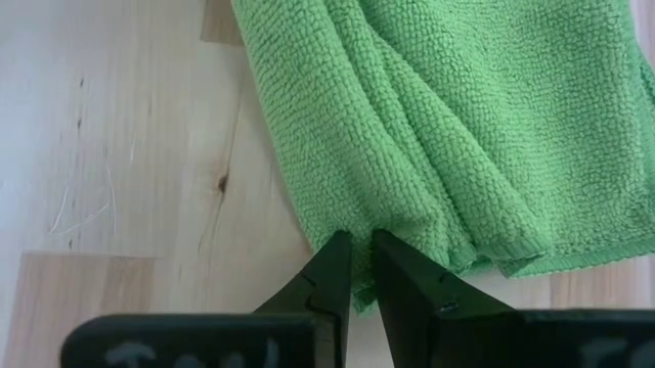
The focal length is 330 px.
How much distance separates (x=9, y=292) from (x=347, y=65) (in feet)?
0.387

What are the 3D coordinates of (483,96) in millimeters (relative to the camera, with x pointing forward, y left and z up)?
(112, -53, 30)

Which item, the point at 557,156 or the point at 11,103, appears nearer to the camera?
the point at 11,103

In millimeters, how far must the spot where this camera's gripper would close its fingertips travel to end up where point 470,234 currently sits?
37

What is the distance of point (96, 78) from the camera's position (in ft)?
0.334

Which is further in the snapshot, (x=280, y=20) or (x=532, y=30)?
(x=532, y=30)

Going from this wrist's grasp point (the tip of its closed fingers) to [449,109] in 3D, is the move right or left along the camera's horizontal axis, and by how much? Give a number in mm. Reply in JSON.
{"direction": "right", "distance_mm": 29}

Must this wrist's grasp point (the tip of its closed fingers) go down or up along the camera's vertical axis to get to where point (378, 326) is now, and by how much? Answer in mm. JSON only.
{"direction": "down", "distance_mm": 28}

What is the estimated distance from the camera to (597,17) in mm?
117

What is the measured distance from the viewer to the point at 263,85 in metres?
0.105

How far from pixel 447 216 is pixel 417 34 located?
61 mm

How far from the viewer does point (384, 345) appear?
109mm

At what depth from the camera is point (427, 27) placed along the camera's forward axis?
109 millimetres

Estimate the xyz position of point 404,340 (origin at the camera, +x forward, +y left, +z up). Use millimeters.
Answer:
(75, -17, -35)

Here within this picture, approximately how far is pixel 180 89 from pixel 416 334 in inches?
3.82

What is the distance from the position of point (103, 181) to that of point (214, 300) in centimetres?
4.9

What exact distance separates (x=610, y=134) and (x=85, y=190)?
6.95 inches

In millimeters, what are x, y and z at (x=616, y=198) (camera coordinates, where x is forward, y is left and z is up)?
(118, -103, -5)

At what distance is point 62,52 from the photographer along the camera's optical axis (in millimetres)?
101

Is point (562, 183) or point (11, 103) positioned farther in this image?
point (562, 183)

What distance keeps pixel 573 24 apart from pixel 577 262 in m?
0.086

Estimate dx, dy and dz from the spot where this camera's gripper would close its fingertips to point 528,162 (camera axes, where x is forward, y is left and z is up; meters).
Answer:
(0.006, -0.059, 0.027)

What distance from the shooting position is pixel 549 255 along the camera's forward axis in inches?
4.55

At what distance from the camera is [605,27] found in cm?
11.7

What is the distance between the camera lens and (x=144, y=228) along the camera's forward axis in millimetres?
101
